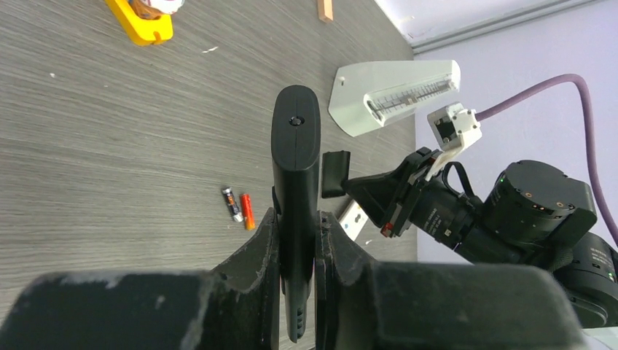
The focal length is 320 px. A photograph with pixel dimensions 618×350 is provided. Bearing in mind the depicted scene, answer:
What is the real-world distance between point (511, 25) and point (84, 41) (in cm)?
95.1

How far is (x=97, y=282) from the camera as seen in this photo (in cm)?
3.3

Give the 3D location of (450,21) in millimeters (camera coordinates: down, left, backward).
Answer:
(-419, -385, -848)

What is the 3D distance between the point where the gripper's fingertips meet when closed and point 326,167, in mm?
261

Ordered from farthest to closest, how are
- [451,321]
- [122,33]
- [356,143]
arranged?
[356,143] > [122,33] > [451,321]

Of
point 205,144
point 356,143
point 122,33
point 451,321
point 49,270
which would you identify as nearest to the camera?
point 451,321

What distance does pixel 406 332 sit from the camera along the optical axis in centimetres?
3.1

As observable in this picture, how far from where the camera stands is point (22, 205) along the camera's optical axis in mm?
220

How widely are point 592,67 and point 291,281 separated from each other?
36.00 inches

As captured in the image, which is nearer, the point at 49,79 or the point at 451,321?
the point at 451,321

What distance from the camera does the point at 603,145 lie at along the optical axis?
0.673 metres

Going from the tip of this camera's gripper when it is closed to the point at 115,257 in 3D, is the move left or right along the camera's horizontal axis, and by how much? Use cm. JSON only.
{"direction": "left", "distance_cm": 16.1}

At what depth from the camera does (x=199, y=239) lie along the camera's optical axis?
1.079 feet

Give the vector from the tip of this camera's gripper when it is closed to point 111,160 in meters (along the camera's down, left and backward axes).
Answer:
(-0.031, 0.166, -0.117)

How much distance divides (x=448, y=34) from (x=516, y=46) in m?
0.178

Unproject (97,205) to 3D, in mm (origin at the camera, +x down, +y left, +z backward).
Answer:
(25, 174, -256)

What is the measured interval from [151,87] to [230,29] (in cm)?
13.7

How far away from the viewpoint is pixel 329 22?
21.87 inches

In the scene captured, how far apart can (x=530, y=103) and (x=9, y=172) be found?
949 millimetres

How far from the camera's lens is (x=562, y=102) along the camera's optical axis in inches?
28.64

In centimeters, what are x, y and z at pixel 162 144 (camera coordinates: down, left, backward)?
(-3.1, 14.2, -30.5)

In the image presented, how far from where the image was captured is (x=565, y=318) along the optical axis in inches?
1.25

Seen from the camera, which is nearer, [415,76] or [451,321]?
[451,321]

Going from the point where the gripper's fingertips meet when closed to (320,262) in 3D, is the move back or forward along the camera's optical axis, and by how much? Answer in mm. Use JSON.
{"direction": "back", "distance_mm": 60}

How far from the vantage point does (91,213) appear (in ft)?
0.828

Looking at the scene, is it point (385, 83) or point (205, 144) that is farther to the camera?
point (385, 83)

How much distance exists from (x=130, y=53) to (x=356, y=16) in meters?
0.503
